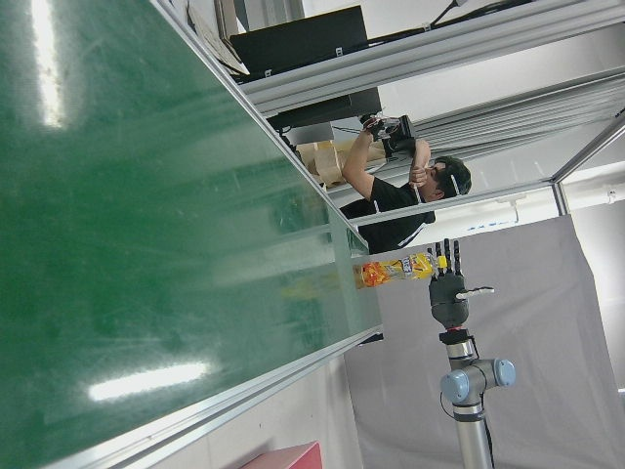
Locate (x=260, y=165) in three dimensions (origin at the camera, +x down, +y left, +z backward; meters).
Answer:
(-0.071, 0.056, -0.467)

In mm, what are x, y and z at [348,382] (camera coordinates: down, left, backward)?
(573, -132, -1741)

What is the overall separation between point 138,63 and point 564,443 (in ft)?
5.888

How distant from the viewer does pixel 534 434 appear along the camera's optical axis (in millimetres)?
1564

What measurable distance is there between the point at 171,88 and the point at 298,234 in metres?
0.316

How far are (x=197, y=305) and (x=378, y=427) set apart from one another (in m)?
1.606

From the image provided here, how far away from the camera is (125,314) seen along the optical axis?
7.90 inches

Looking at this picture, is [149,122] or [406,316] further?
[406,316]

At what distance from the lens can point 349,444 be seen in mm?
1537

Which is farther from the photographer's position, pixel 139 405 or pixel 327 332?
pixel 327 332

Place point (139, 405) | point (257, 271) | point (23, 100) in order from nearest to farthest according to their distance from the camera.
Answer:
point (23, 100), point (139, 405), point (257, 271)

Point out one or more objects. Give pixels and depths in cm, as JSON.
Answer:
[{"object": "person", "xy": [400, 194], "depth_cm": 190.7}]

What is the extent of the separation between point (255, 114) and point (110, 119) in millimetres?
276

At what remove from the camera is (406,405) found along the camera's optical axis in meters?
1.672

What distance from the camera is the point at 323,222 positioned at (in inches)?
32.19

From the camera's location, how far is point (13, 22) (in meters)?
0.175

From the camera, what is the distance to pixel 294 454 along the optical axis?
2.448 ft

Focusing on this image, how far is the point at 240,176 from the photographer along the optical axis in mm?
396
